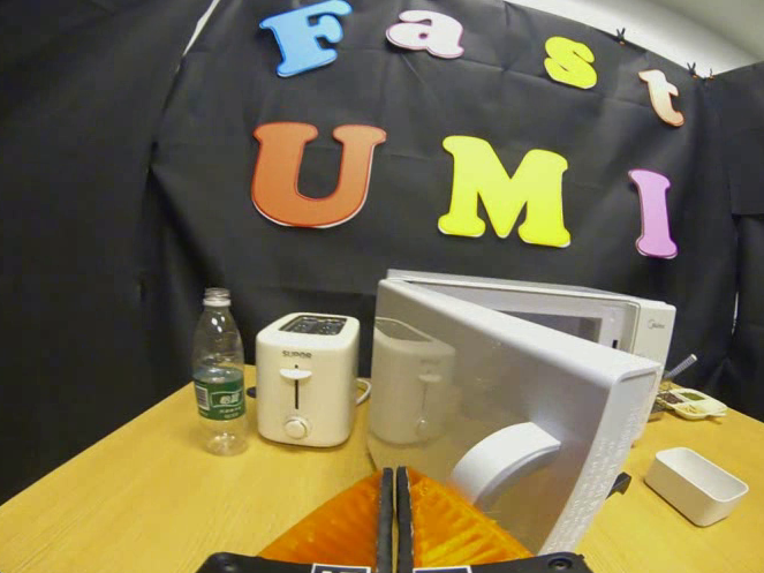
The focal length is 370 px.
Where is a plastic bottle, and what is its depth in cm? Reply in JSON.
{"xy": [217, 334], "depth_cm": 35.4}
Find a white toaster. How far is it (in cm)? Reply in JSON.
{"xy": [309, 340], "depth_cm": 41.3}
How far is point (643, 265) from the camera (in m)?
0.839
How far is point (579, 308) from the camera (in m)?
0.390
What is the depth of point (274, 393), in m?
0.404
